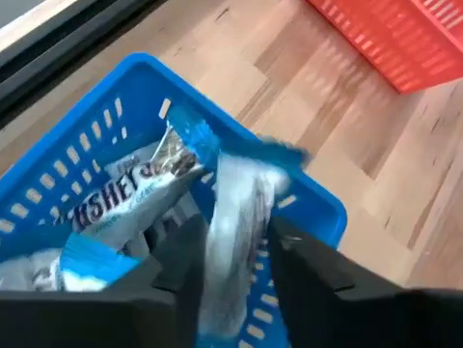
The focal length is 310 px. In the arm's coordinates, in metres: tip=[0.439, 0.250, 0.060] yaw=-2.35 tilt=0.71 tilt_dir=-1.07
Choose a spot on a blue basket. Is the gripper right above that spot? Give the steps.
Blue basket: at (45, 184)
Going straight down, the gripper lands at: (240, 231)
Offset right in the picture ≈ -0.070 m
Offset up in the picture ≈ 0.018 m
Picture right, in the arm's axes = (cos(yaw), sin(yaw)) = (cos(-2.35), sin(-2.35)) = (-0.703, -0.711)
Picture up, in the arm's axes = (-sin(yaw), cos(yaw)) = (0.711, -0.703)
Move = offset right · picture right + offset up · picture up = -0.070 · (-0.703, -0.711) + 0.018 · (0.711, -0.703) = (0.062, 0.037) m
New position = tip + move = (0.439, 0.250) + (0.062, 0.037) = (0.501, 0.287) m
Length of the move = √(0.062² + 0.037²) = 0.072 m
Lined up (within 0.02 m)? 0.072 ≥ 0.02, so no
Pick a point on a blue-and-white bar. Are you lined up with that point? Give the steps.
Blue-and-white bar: at (234, 217)
Going straight down, the gripper lands at: (240, 231)
Offset right in the picture ≈ -0.004 m
Offset up in the picture ≈ 0.004 m
Picture right, in the arm's axes = (cos(yaw), sin(yaw)) = (cos(-2.35), sin(-2.35)) = (-0.703, -0.711)
Picture up, in the arm's axes = (-sin(yaw), cos(yaw)) = (0.711, -0.703)
Move = offset right · picture right + offset up · picture up = -0.004 · (-0.703, -0.711) + 0.004 · (0.711, -0.703) = (0.006, 0.000) m
New position = tip + move = (0.439, 0.250) + (0.006, 0.000) = (0.445, 0.250) m
Length of the move = √(0.006² + 0.000²) = 0.006 m
Lined up (within 0.02 m)? 0.006 < 0.02, so yes
